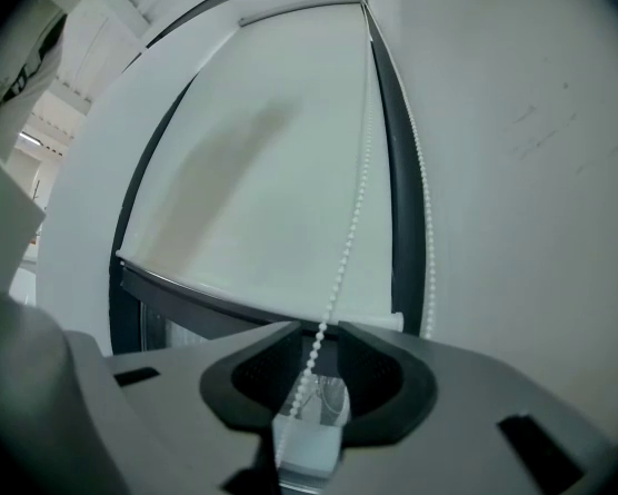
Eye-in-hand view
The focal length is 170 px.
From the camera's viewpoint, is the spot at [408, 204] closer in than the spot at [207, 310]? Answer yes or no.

Yes

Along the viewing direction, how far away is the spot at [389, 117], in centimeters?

21.0 centimeters

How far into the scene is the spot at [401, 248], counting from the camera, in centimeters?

17.7 centimeters

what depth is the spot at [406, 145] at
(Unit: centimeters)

19.0 centimeters

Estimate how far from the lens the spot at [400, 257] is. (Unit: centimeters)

17.6 centimeters

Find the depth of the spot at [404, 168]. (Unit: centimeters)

18.8 centimeters

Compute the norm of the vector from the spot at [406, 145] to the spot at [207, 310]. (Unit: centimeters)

43.3 centimeters

